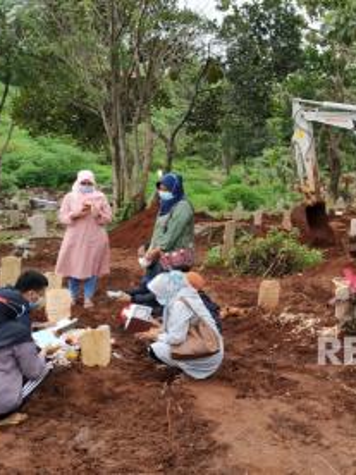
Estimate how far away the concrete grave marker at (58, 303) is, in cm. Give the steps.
Edge pixels: (56, 288), (56, 322)
Physical size across the view ≈ 31.8 cm
Apparent size = 322 − 288 = 34 px
Focal length ≈ 780 px
Distance = focal length × physical size ÷ apparent size = 780 × 31.8 ÷ 34 = 729.5 cm
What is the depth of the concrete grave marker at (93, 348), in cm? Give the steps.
Edge pixels: (100, 325), (99, 367)
Physical size across the view ≈ 32.3 cm
Apparent size = √((100 − 99)² + (367 − 325)²) = 42 px
Distance = focal length × physical size ÷ apparent size = 780 × 32.3 ÷ 42 = 599.9 cm
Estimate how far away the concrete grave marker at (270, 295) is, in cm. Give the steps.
Edge pixels: (269, 278), (269, 311)
Physical size across the view ≈ 34.4 cm
Apparent size = 311 − 278 = 33 px
Distance = focal length × physical size ÷ apparent size = 780 × 34.4 ÷ 33 = 813.1 cm
